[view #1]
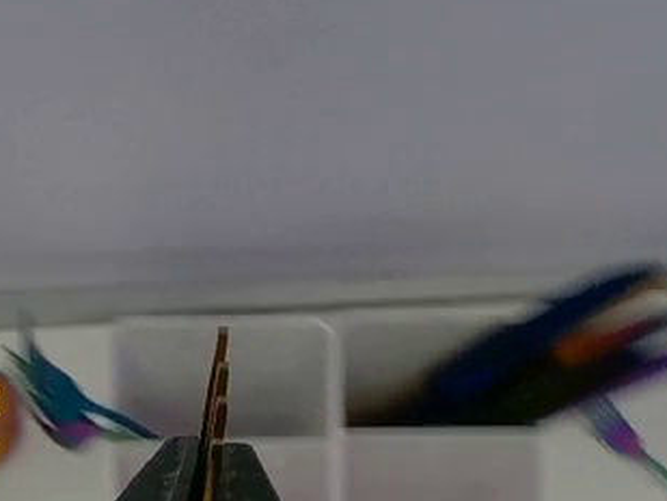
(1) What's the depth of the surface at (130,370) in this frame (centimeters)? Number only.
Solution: 37.1
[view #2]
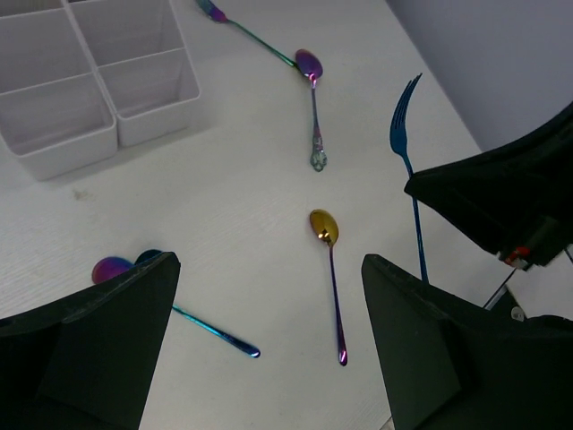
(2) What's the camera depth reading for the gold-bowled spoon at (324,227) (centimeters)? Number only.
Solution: 46.7
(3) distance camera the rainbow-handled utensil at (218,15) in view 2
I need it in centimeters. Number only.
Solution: 49.0
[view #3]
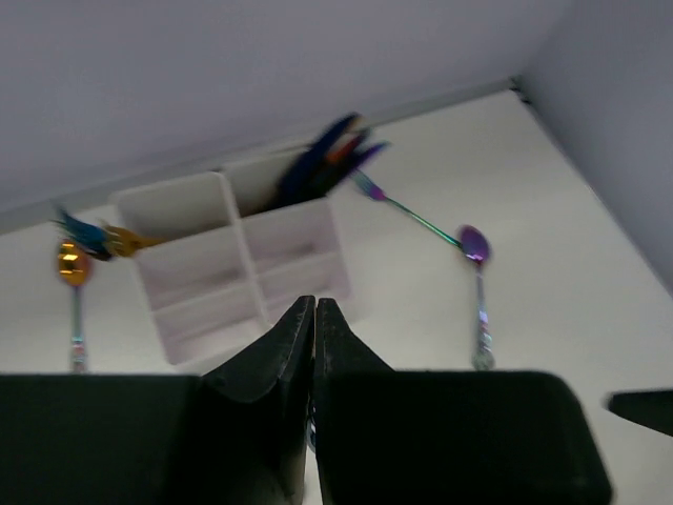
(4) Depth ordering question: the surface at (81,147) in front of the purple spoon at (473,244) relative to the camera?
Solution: Yes.
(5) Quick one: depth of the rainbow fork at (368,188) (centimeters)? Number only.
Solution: 55.6
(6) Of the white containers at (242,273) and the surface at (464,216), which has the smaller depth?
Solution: white containers at (242,273)
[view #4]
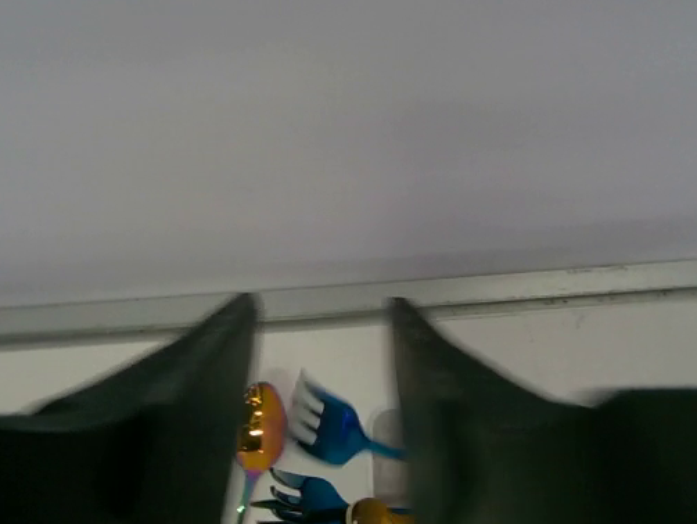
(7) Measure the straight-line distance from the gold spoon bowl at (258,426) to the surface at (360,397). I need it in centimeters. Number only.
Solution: 6.6
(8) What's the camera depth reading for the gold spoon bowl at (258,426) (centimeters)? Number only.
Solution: 31.8
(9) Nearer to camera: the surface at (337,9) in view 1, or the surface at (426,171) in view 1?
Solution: surface at (337,9) in view 1
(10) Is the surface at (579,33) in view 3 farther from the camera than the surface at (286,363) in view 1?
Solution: Yes.
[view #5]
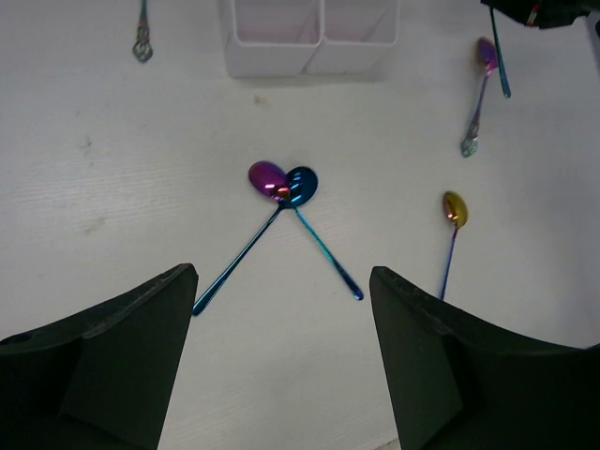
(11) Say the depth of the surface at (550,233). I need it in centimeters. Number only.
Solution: 55.4
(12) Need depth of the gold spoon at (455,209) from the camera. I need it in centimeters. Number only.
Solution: 48.6
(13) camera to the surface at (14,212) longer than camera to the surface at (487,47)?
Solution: No.
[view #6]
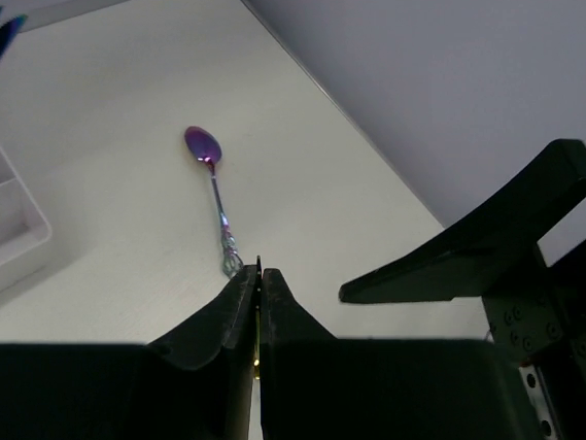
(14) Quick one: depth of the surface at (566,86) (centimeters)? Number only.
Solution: 50.6
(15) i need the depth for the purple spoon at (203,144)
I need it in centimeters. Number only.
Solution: 47.7
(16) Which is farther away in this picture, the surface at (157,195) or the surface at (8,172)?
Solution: surface at (157,195)
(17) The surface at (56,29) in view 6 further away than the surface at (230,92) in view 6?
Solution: No.
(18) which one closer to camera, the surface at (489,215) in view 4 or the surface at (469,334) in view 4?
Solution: surface at (489,215) in view 4
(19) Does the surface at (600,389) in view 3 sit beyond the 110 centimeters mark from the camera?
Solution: No.
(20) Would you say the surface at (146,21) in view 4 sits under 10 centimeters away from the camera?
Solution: No.
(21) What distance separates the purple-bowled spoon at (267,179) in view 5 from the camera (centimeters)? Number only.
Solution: 41.2
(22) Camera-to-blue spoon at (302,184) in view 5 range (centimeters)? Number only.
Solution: 41.8
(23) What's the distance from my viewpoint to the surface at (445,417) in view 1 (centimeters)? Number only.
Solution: 39.3
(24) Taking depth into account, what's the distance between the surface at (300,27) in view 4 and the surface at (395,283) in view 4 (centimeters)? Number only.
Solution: 22.3
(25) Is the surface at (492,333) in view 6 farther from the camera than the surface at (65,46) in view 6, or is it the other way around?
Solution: surface at (65,46) in view 6
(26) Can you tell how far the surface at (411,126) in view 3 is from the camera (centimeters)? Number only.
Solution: 62.3
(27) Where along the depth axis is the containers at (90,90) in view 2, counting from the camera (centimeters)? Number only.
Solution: 33.9
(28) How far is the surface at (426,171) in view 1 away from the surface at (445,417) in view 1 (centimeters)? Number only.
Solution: 16.4
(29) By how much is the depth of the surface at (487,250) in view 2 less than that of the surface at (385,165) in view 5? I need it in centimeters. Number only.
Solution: 23.5
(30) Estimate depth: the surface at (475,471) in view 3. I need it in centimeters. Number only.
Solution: 2.9
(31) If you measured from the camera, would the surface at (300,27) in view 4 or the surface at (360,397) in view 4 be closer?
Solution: surface at (300,27) in view 4
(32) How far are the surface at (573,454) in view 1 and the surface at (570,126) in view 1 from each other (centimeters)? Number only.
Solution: 18.9
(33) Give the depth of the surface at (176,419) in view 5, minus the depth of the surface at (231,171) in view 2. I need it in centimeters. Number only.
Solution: -7.6
